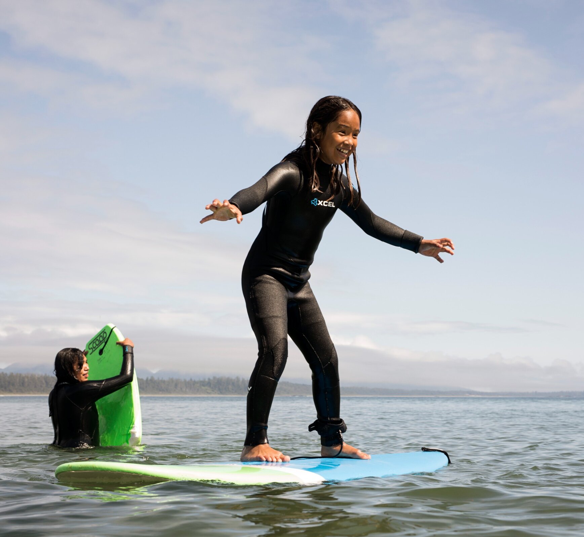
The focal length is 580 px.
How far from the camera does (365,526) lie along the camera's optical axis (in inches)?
106

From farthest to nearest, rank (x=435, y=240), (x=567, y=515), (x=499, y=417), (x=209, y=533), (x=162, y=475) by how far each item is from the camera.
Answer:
(x=499, y=417), (x=435, y=240), (x=162, y=475), (x=567, y=515), (x=209, y=533)

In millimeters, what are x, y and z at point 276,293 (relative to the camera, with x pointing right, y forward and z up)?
(-112, 4141, -176)

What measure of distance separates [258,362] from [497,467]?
259cm

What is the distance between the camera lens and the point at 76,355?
6465mm

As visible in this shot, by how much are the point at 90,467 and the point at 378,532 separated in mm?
1878

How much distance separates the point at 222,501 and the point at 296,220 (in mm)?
1943

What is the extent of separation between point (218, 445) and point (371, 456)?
3.52 m

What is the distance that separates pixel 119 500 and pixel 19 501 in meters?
0.65

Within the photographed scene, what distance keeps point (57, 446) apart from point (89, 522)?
14.5 ft

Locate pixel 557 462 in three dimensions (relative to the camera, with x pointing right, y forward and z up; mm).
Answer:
(2573, 5664, -1886)

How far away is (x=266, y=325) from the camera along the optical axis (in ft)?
13.3

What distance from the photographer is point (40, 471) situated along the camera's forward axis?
4715 mm

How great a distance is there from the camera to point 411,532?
2.62m

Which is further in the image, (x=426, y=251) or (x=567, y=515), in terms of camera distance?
(x=426, y=251)

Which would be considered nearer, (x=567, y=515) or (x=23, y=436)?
(x=567, y=515)

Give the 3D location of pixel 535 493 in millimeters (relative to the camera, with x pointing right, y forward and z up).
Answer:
(1506, 3623, -1398)

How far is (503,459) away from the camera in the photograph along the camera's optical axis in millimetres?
5953

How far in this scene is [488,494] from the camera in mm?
3576

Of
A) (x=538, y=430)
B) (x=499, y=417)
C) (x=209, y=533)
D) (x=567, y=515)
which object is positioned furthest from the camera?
(x=499, y=417)

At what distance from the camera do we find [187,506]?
3.05m

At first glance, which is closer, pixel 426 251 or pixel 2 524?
pixel 2 524

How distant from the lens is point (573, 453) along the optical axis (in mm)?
6828
